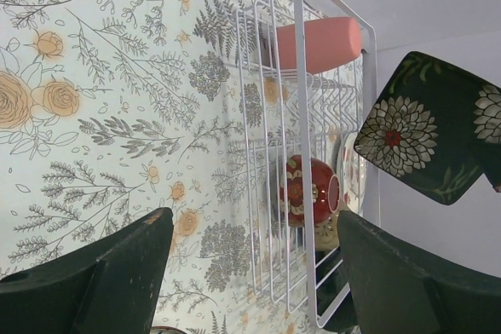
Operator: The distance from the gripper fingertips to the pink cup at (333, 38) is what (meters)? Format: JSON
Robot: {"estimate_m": 0.354}
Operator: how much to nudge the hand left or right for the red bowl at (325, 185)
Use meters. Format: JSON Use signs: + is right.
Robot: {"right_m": 0.098}
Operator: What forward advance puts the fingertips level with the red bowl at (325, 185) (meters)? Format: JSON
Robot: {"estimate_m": 0.215}
